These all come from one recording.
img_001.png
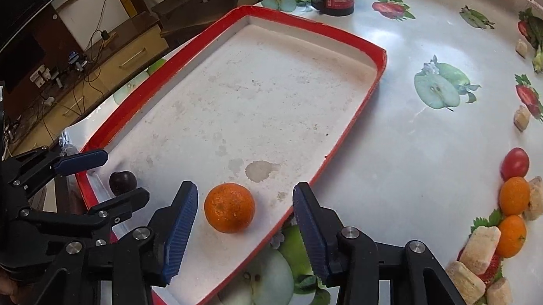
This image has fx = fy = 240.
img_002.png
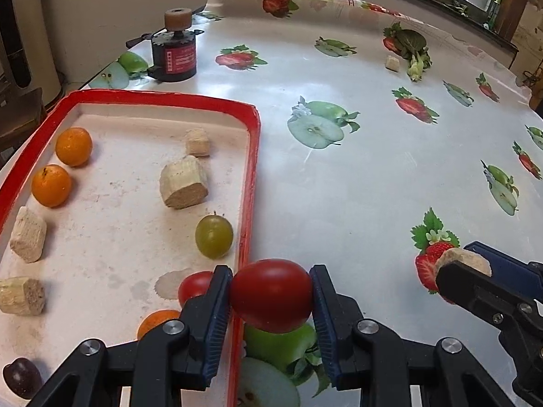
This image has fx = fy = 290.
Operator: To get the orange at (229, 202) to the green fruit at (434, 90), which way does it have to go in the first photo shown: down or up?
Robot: up
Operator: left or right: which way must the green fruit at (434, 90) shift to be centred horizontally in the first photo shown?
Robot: left
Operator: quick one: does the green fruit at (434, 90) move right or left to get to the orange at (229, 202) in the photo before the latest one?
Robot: left
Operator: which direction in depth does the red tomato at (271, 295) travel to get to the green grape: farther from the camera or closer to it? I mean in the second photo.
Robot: farther
